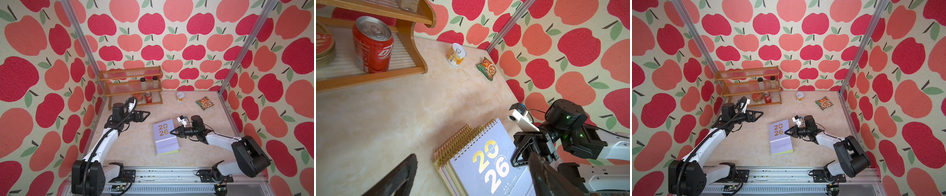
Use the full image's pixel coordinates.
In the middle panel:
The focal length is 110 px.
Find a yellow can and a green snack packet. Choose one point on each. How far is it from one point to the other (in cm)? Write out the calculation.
Yellow can: at (456, 54), depth ≈ 46.5 cm
Green snack packet: at (486, 67), depth ≈ 63.0 cm
Offset across the image ≈ 15.4 cm
Depth offset = 63.0 - 46.5 = 16.5 cm
Straight-line distance = √(offset across the image² + depth offset²) = √(15.4² + 16.5²) = 22.6 cm
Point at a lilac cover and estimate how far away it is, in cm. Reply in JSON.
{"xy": [486, 162], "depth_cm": 24.4}
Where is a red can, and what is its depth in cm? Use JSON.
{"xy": [371, 46], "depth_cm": 21.3}
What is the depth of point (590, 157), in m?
0.27
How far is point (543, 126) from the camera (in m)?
0.32
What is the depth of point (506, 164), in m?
0.26
